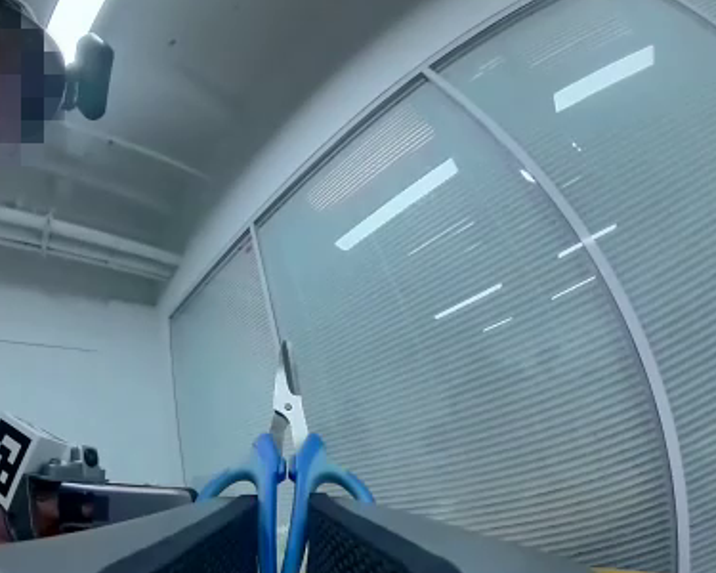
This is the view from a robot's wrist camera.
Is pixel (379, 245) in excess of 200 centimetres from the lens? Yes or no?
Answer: no
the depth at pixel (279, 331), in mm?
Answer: 1212 millimetres
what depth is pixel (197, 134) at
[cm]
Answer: 201.0 centimetres
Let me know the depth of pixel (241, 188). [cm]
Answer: 168.5 centimetres
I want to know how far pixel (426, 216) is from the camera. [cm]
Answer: 100.0 centimetres
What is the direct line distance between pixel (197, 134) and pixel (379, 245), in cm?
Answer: 192.0 centimetres
